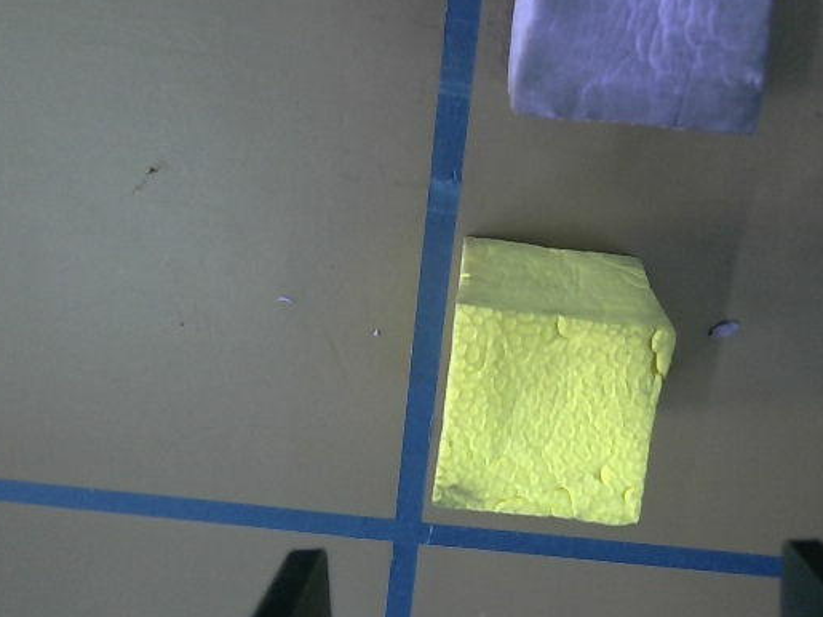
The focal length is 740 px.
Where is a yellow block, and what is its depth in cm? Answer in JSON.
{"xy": [547, 389], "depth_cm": 19.2}
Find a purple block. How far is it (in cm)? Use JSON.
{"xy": [644, 7], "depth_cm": 16.3}
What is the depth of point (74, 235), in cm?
24.2
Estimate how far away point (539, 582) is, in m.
0.293
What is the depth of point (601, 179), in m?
0.236
